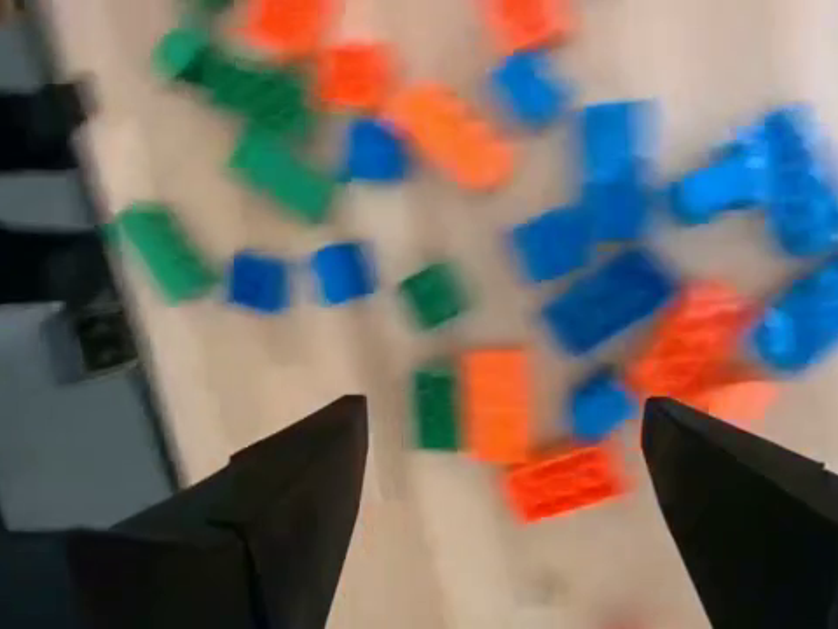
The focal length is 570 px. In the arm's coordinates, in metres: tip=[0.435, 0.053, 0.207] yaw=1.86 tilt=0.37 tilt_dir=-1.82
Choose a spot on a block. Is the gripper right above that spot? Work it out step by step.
Block: at (615, 297)
Going straight down, the gripper lands at: (601, 295)
Gap right in the image ≈ 0.007 m
Gap up in the image ≈ -0.001 m
Image right, in the arm's axes = (cos(yaw), sin(yaw)) = (cos(1.86), sin(1.86)) = (-0.285, 0.958)
Image up, in the arm's axes = (-sin(yaw), cos(yaw)) = (-0.958, -0.285)
Move = gap right × image right + gap up × image up = 0.007 × (-0.285, 0.958) + (-0.001) × (-0.958, -0.285) = (-0.001, 0.007) m
New position = tip + move = (0.435, 0.053) + (-0.001, 0.007) = (0.434, 0.060) m
Length of the move = √((-0.001)² + 0.007²) = 0.007 m
Lined up (within 0.02 m)? 0.007 < 0.02, so yes
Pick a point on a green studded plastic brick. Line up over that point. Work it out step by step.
Green studded plastic brick: at (149, 226)
Going straight down, the gripper lands at: (601, 295)
Gap right in the image ≈ -0.273 m
Gap up in the image ≈ 0.032 m
Image right, in the arm's axes = (cos(yaw), sin(yaw)) = (cos(1.86), sin(1.86)) = (-0.285, 0.958)
Image up, in the arm's axes = (-sin(yaw), cos(yaw)) = (-0.958, -0.285)
Move = gap right × image right + gap up × image up = -0.273 × (-0.285, 0.958) + 0.032 × (-0.958, -0.285) = (0.047, -0.271) m
New position = tip + move = (0.435, 0.053) + (0.047, -0.271) = (0.482, -0.218) m
Length of the move = √(0.047² + (-0.271)²) = 0.275 m
Lined up before moving (within 0.02 m)? 0.275 ≥ 0.02, so no
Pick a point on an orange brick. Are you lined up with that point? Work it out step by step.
Orange brick: at (494, 367)
Going straight down, the gripper lands at: (601, 295)
Gap right in the image ≈ -0.056 m
Gap up in the image ≈ -0.043 m
Image right, in the arm's axes = (cos(yaw), sin(yaw)) = (cos(1.86), sin(1.86)) = (-0.285, 0.958)
Image up, in the arm's axes = (-sin(yaw), cos(yaw)) = (-0.958, -0.285)
Move = gap right × image right + gap up × image up = -0.056 × (-0.285, 0.958) + (-0.043) × (-0.958, -0.285) = (0.057, -0.041) m
New position = tip + move = (0.435, 0.053) + (0.057, -0.041) = (0.492, 0.012) m
Length of the move = √(0.057² + (-0.041)²) = 0.070 m
Lined up (within 0.02 m)? 0.070 ≥ 0.02, so no
